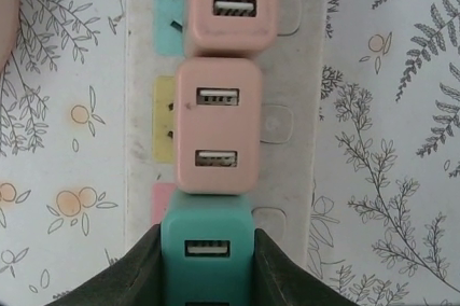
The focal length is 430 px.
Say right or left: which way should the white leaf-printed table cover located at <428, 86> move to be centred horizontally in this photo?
Left.
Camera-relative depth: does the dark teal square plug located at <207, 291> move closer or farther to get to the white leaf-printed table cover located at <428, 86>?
Farther.
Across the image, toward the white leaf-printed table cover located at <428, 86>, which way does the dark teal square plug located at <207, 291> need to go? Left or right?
Right.
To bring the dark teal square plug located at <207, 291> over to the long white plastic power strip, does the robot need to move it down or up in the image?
Up.
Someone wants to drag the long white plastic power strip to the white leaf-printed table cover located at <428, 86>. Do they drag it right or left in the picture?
Right.
